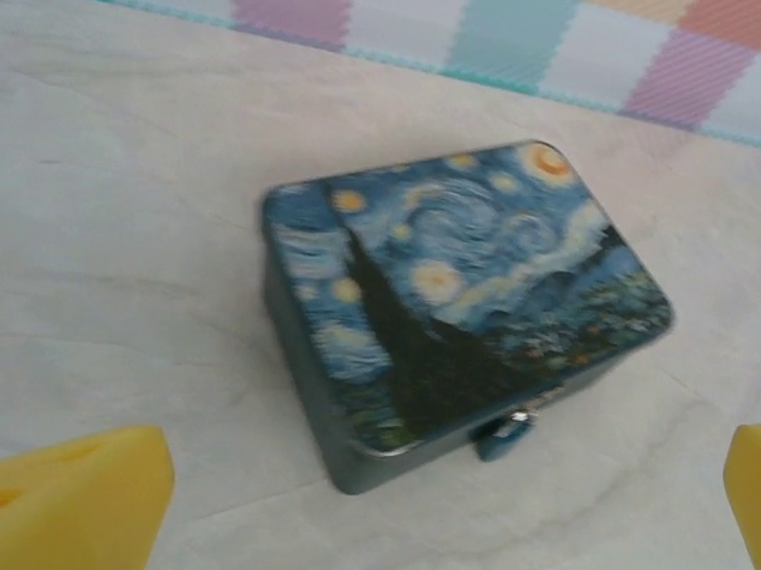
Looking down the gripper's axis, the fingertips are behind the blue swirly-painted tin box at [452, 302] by fourteen centimetres.
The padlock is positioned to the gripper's right.
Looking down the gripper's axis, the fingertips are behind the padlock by thirteen centimetres.
